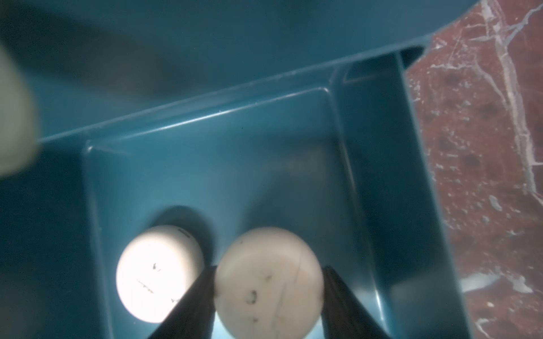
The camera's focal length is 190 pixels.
**Tell me the distance from the viewpoint to point (99, 185). Measure in m.**
Depth: 0.131 metres.

**Depth of point (340, 128) minus depth of point (297, 272) (m)?**
0.048 metres behind.

**Depth check: is point (403, 262) in front of point (325, 120) from the camera's point of view? Answer yes or no.**
yes

**How far back from the lens is point (292, 311) (m)?**
Close to 0.075 metres.

**Tell me the distance between point (403, 262) and point (325, 120). Measure in m.**
About 0.085 metres.

**Using depth, how far is point (297, 272) from point (340, 128) (m)?**
roughly 0.087 metres

